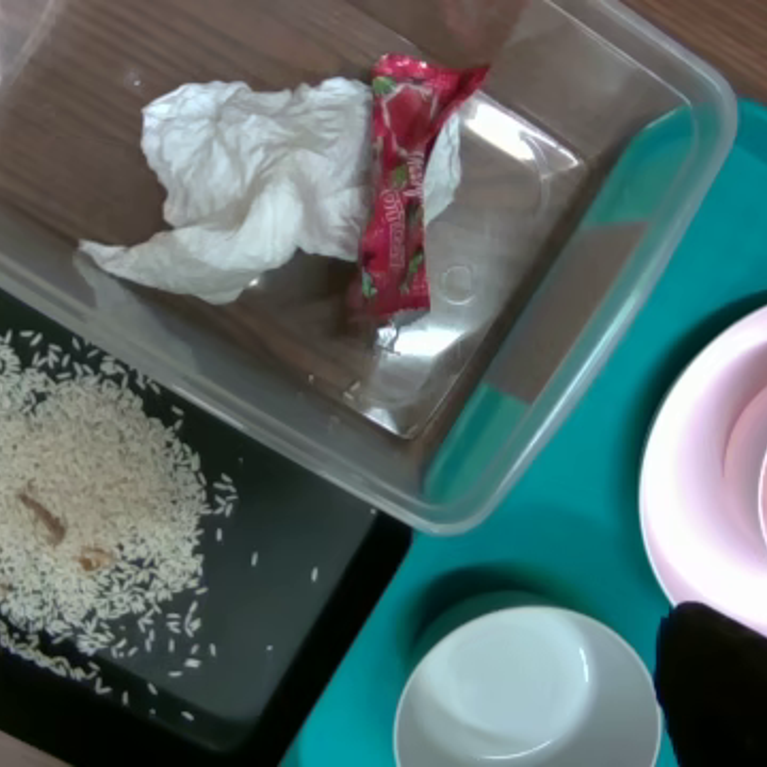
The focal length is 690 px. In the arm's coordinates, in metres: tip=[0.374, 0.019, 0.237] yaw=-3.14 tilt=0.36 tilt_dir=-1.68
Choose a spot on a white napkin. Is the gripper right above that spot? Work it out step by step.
White napkin: at (258, 156)
Where the gripper would land: (311, 434)
Offset right in the image ≈ -0.022 m
Offset up in the image ≈ 0.108 m
Image right, in the arm's axes = (cos(yaw), sin(yaw)) = (cos(-3.14), sin(-3.14)) = (-1.000, -0.002)
Image up, in the arm's axes = (-sin(yaw), cos(yaw)) = (0.002, -1.000)
Move = offset right · image right + offset up · image up = -0.022 · (-1.000, -0.002) + 0.108 · (0.002, -1.000) = (0.022, -0.108) m
New position = tip + move = (0.374, 0.019) + (0.022, -0.108) = (0.396, -0.089) m
Length of the move = √(0.022² + (-0.108)²) = 0.110 m
Lined up (within 0.02 m)? 0.110 ≥ 0.02, so no
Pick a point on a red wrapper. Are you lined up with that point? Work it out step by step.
Red wrapper: at (420, 88)
Where the gripper would land: (311, 434)
Offset right in the image ≈ 0.046 m
Offset up in the image ≈ 0.141 m
Image right, in the arm's axes = (cos(yaw), sin(yaw)) = (cos(-3.14), sin(-3.14)) = (-1.000, -0.002)
Image up, in the arm's axes = (-sin(yaw), cos(yaw)) = (0.002, -1.000)
Move = offset right · image right + offset up · image up = 0.046 · (-1.000, -0.002) + 0.141 · (0.002, -1.000) = (-0.046, -0.141) m
New position = tip + move = (0.374, 0.019) + (-0.046, -0.141) = (0.328, -0.122) m
Length of the move = √((-0.046)² + (-0.141)²) = 0.148 m
Lined up (within 0.02 m)? 0.148 ≥ 0.02, so no
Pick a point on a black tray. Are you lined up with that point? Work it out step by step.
Black tray: at (282, 618)
Where the gripper would land: (311, 434)
Offset right in the image ≈ -0.012 m
Offset up in the image ≈ -0.109 m
Image right, in the arm's axes = (cos(yaw), sin(yaw)) = (cos(-3.14), sin(-3.14)) = (-1.000, -0.002)
Image up, in the arm's axes = (-sin(yaw), cos(yaw)) = (0.002, -1.000)
Move = offset right · image right + offset up · image up = -0.012 · (-1.000, -0.002) + (-0.109) · (0.002, -1.000) = (0.012, 0.109) m
New position = tip + move = (0.374, 0.019) + (0.012, 0.109) = (0.386, 0.128) m
Length of the move = √(0.012² + 0.109²) = 0.110 m
Lined up (within 0.02 m)? 0.110 ≥ 0.02, so no
